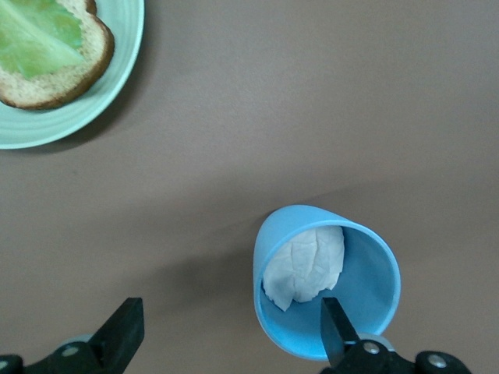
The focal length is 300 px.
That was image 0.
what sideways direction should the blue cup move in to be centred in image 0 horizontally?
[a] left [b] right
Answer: a
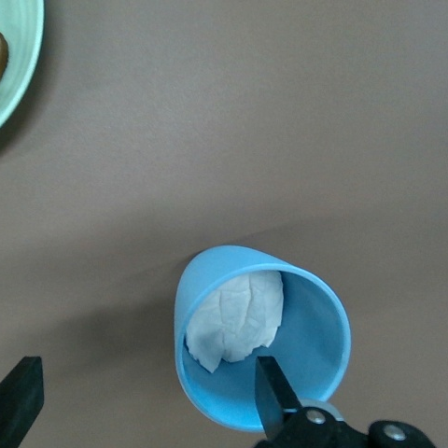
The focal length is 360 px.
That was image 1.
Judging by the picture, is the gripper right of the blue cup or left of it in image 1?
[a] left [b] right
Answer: a
